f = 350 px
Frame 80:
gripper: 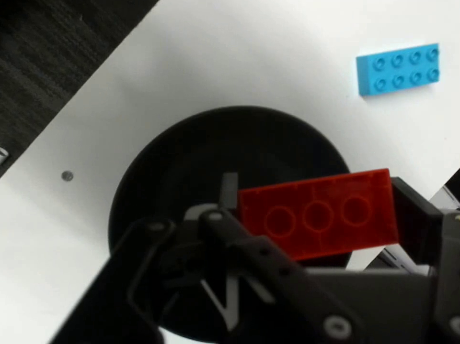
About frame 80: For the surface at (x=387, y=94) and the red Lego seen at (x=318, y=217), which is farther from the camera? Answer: The surface at (x=387, y=94)
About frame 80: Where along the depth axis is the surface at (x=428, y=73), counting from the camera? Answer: About 28.1cm
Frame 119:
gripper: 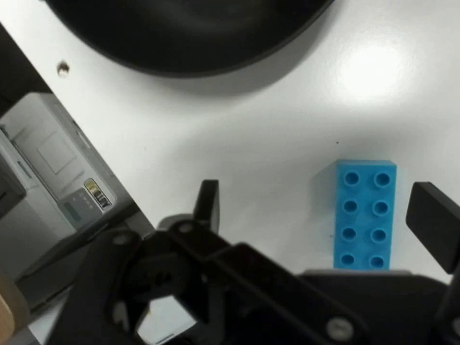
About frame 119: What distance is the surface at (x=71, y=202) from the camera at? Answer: About 100.9cm
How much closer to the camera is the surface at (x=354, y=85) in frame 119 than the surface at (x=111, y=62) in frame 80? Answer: 5.2cm
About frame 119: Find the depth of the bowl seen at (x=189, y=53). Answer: About 19.1cm
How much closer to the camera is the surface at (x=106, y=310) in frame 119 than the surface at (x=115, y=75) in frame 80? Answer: 18.1cm
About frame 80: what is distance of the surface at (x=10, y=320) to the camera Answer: About 29.7cm
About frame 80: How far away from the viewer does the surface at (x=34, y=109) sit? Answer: About 103.1cm
